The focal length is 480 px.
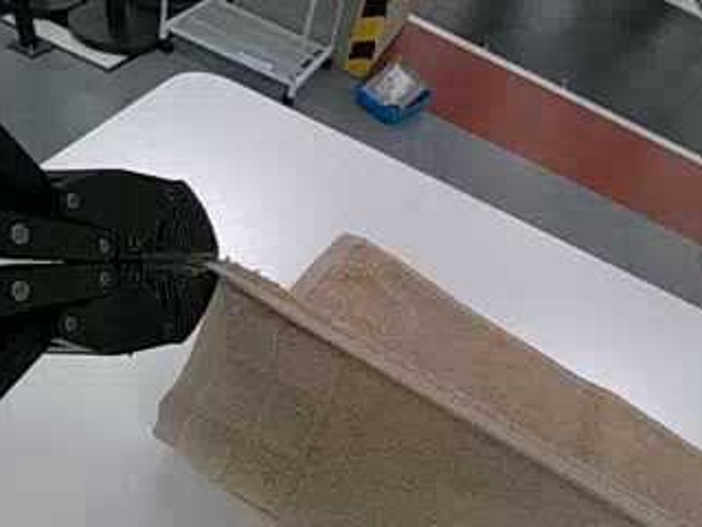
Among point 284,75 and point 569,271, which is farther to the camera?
point 284,75

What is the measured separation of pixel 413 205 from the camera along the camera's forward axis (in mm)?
431

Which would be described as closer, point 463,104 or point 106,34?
point 106,34

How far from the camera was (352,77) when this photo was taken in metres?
2.11

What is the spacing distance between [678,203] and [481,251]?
7.934 feet

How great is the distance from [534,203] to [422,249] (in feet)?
5.45

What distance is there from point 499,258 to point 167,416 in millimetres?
293

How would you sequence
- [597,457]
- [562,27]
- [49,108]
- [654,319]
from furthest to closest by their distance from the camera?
[562,27] > [49,108] > [654,319] > [597,457]

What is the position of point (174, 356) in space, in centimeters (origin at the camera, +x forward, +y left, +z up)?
(30.8, 11.2, -5.9)

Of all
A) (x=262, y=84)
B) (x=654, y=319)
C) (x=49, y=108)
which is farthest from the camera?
(x=262, y=84)

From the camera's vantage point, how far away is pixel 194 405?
0.28 meters

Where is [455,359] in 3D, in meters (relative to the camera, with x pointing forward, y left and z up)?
(0.351, -0.078, -0.071)

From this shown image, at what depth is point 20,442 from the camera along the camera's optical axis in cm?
25.9

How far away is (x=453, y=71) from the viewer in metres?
2.45

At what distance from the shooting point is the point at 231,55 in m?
1.82

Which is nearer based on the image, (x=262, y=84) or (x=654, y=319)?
(x=654, y=319)

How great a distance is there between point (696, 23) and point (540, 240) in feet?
20.94

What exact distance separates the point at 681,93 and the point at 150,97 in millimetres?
4078

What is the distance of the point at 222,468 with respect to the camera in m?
0.27

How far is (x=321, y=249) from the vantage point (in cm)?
37.4

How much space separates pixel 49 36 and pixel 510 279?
1.96 m

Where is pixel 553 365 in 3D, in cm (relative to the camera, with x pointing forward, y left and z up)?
(36.3, -15.9, -8.0)

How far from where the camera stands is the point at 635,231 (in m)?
1.98
